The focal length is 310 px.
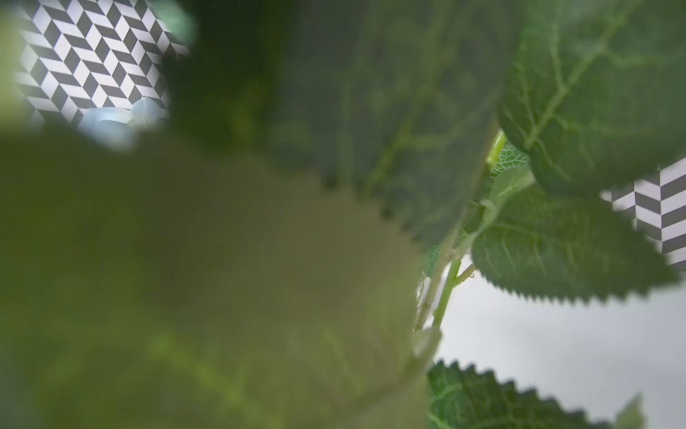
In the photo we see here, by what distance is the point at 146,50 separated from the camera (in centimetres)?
53.6

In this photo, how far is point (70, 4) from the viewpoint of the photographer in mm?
502

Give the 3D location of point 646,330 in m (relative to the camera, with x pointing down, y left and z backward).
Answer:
(0.129, -0.359, -0.371)

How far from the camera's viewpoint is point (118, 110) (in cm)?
55.5

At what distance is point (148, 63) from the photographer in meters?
0.545

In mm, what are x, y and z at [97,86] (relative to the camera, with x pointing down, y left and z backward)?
(-208, 432, -537)

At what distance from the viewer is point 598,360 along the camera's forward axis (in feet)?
1.198

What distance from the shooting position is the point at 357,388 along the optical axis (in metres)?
0.060

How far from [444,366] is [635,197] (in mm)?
457

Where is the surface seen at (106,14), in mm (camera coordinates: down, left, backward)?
(-306, 392, -512)

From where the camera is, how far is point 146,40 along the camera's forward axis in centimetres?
53.1

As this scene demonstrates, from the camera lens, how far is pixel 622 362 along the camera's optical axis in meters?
0.353

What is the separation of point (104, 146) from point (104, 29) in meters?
0.648

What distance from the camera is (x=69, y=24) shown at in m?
0.505
